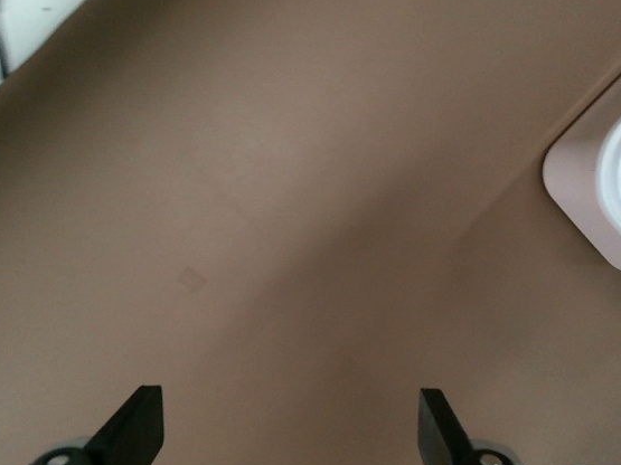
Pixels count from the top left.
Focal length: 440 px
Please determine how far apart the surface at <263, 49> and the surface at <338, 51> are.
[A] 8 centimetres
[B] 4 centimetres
[A] 8 centimetres
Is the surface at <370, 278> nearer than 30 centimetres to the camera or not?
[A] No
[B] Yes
[A] No
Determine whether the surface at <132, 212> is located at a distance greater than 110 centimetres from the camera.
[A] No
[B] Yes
[A] No
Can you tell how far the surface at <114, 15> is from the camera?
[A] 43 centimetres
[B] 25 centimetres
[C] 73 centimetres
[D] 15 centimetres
[A] 43 centimetres
